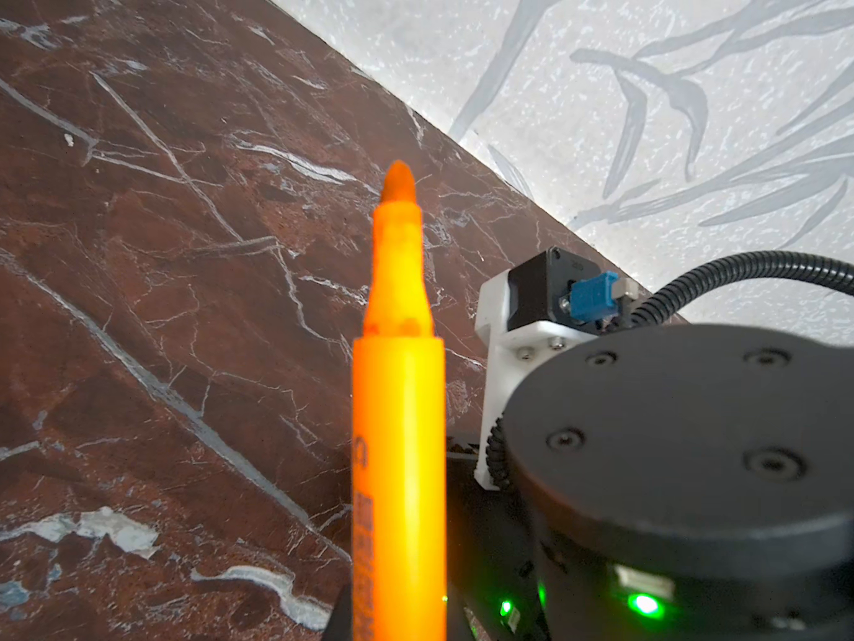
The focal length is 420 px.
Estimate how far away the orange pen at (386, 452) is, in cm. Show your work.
Physical span: about 1.4 cm
Opposite edges: (352, 453), (445, 452)
Span in the image = sqrt((445 - 352)^2 + (453 - 452)^2) = 93 px
Distance = focal length * physical span / span in the image = 420 * 1.4 / 93 = 6.3 cm
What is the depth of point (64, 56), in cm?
27.1
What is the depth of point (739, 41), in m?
0.42
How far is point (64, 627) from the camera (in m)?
0.16
